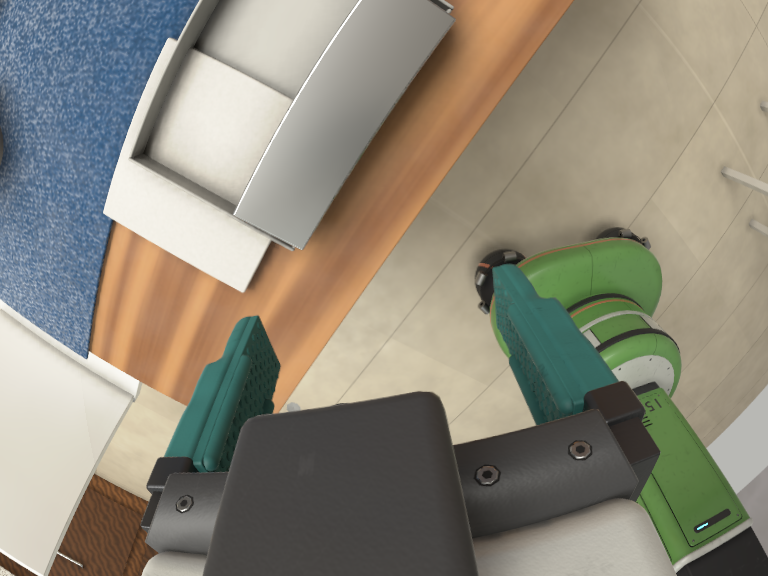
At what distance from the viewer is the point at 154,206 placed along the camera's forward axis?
29.5cm

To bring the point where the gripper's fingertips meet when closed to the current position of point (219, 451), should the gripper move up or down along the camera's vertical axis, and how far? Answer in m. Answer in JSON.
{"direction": "down", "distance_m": 0.032}

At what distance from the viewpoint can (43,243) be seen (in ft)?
1.008

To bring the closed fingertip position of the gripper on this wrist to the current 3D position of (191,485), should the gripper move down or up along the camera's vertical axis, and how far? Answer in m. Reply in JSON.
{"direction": "down", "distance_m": 0.029}

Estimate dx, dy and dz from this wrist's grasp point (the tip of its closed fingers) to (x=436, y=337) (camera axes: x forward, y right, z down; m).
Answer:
(1.138, 0.177, 0.152)

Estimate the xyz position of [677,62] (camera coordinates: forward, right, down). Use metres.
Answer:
(0.849, 0.931, -0.715)

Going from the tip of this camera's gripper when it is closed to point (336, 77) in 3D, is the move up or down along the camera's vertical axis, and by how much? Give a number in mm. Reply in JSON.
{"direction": "up", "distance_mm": 149}

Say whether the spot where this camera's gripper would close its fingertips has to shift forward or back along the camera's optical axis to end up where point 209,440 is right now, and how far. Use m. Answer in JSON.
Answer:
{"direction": "back", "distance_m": 0.062}

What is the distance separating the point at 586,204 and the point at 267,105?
1.095 m

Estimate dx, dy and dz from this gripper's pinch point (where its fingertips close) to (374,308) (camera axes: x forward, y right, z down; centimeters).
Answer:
(107.4, -2.8, 5.1)

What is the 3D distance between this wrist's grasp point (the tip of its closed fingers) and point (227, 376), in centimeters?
6.4

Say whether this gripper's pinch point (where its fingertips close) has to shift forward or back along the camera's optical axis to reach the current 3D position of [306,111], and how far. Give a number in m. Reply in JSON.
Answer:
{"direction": "forward", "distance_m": 0.078}

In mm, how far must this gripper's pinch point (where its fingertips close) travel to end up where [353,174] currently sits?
182

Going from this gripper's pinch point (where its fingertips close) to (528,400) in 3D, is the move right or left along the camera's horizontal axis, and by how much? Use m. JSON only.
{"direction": "right", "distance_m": 0.048}

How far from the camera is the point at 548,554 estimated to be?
0.045 metres

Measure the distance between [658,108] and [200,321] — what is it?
4.366 ft

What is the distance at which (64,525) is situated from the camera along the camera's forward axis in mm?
438

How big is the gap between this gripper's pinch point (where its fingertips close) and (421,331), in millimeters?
1138

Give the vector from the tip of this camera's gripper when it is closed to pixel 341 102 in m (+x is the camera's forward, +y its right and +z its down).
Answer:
(0.078, -0.026, -0.134)

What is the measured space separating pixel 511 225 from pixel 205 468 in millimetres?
1134
